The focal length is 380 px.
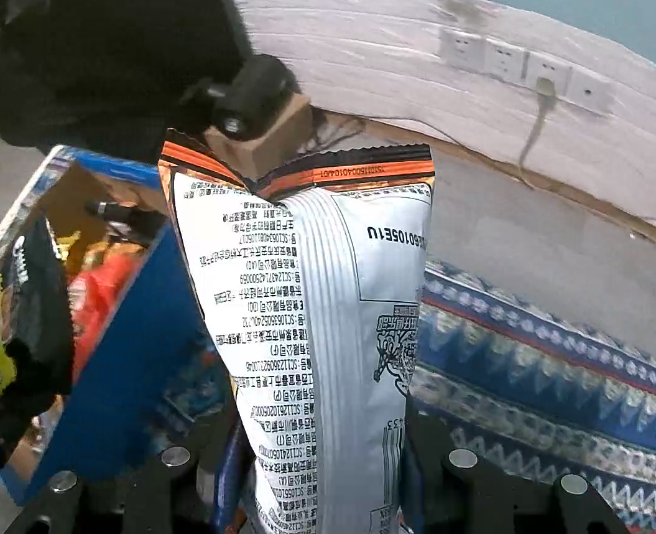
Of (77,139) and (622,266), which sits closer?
(77,139)

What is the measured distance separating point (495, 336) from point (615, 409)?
0.133 metres

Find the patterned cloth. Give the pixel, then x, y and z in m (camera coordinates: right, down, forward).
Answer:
(583, 385), at (0.216, 0.095, 0.259)

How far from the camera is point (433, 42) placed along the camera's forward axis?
64.5 centimetres

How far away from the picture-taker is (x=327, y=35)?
750mm

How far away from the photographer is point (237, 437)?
83mm

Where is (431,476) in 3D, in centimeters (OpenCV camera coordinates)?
(2.3, 4.5, 7.2)

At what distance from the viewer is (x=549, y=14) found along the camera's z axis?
46.3cm

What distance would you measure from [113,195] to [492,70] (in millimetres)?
688

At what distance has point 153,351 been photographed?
292 millimetres

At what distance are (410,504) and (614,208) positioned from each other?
3.028ft

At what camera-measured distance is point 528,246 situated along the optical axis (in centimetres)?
73.8

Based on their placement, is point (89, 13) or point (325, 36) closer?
point (89, 13)

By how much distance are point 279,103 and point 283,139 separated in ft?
0.306

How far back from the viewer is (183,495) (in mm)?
66

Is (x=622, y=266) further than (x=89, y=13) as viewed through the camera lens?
Yes

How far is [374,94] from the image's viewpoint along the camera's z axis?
0.846 m

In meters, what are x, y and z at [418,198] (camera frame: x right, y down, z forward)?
(0.022, -0.017, 0.092)
